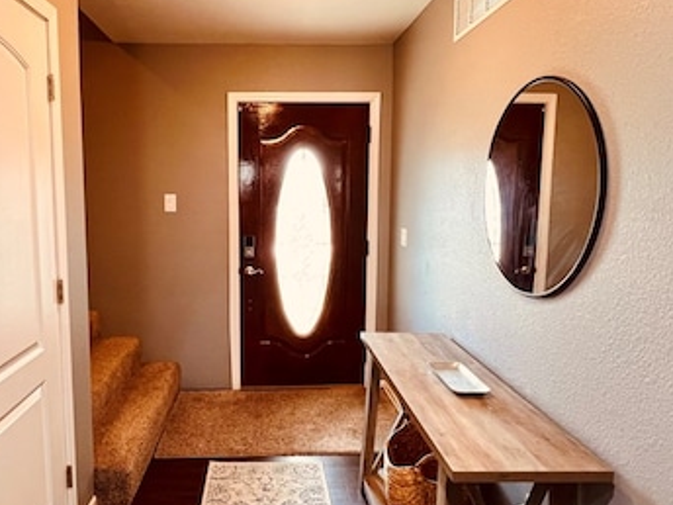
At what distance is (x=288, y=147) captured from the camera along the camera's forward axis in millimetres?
3409

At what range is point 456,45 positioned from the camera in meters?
2.37

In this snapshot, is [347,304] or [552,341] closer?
[552,341]

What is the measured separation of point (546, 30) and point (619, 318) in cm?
89

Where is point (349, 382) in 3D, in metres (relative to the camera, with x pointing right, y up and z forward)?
(0.06, -0.95, 3.73)

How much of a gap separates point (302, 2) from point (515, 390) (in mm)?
2082

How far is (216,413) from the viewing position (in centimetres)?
317

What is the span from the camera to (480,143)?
2145 millimetres

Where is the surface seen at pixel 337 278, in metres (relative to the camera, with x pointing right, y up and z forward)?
(-0.03, -0.19, 3.60)

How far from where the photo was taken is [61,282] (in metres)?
1.76

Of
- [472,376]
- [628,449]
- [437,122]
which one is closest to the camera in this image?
[628,449]

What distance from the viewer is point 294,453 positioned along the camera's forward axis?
2752 millimetres

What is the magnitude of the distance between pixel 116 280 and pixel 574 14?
2958mm

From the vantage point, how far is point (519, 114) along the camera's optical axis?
5.87ft

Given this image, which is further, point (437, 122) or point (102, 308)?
point (102, 308)

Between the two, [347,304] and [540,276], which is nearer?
[540,276]

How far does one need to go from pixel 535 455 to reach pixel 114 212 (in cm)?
287

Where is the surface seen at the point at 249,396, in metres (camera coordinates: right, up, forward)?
(-0.63, -1.00, 3.46)

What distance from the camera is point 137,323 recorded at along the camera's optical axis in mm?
3386

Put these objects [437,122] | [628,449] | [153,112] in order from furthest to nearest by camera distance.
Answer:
1. [153,112]
2. [437,122]
3. [628,449]

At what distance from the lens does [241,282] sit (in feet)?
11.4

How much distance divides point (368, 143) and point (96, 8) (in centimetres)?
186

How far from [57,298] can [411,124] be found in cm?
219
